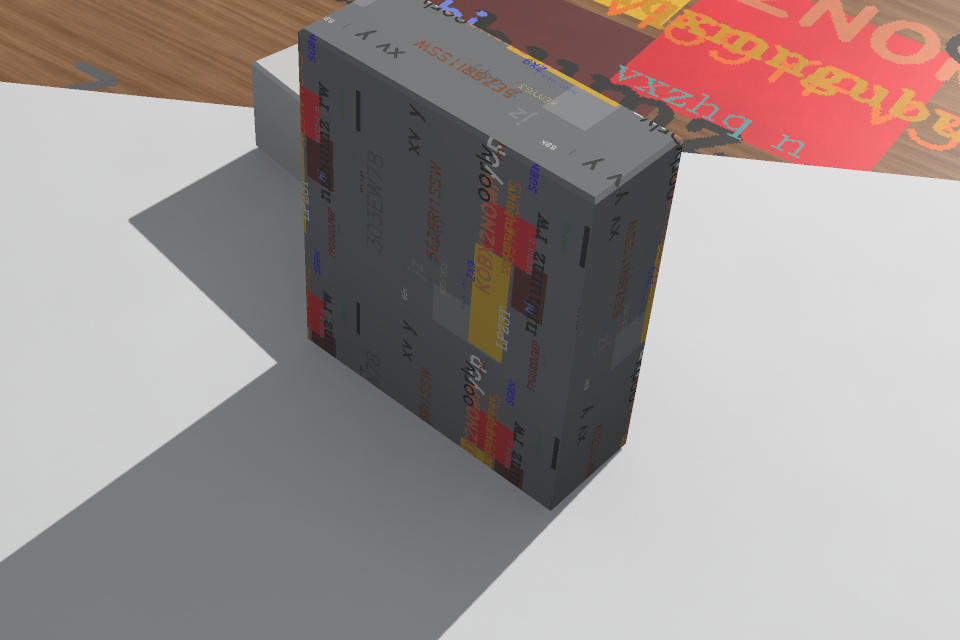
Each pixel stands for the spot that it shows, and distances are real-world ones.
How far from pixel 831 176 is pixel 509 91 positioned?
0.152 meters

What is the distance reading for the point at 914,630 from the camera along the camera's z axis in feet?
0.958

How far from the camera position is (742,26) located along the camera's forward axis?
44.8 cm

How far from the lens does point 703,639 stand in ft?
0.944

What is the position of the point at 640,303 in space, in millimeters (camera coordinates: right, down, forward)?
(31, -3, 288)

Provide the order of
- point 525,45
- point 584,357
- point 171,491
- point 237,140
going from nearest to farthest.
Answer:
point 584,357, point 171,491, point 237,140, point 525,45

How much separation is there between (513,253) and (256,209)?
118 mm

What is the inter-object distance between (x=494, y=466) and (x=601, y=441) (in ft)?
0.076

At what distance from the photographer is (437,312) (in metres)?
0.298

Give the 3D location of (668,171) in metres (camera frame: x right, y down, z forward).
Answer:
(0.034, -0.027, 0.266)

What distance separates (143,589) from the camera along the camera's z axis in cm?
28.9

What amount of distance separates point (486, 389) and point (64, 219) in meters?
0.127

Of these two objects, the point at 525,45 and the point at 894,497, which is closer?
the point at 894,497

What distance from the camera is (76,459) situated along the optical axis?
31.1 centimetres

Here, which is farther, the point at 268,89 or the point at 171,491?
the point at 268,89

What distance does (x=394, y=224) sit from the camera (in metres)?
0.292

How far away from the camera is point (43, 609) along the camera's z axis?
11.18 inches
